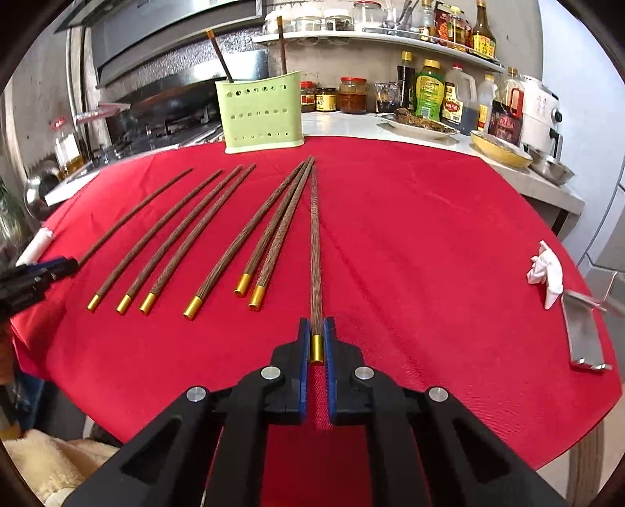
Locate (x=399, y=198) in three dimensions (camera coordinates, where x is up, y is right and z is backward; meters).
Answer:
(0.075, 0.092, -0.245)

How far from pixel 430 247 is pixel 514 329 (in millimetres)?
100

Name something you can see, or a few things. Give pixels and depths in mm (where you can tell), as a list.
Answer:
- cloth (430,254): 182 mm
- metal rack (584,335)
- holder (261,113): 332 mm

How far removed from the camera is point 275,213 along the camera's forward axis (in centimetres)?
21.9

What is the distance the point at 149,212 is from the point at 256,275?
0.646ft

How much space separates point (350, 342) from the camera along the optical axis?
13.1cm

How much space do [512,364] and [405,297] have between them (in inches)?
3.66

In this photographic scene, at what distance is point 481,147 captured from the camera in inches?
16.93

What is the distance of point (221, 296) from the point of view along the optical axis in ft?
0.509

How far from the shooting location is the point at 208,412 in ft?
0.194

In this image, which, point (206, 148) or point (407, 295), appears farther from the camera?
point (206, 148)

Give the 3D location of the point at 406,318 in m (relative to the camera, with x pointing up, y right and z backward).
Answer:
(-0.032, 0.057, -0.141)

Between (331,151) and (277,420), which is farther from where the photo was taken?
(331,151)

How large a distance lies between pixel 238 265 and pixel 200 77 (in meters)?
0.968

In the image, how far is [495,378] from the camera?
0.344 ft

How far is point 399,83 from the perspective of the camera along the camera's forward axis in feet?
1.938

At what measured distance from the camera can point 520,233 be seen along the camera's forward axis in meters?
0.206

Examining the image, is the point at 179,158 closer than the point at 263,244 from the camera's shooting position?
No
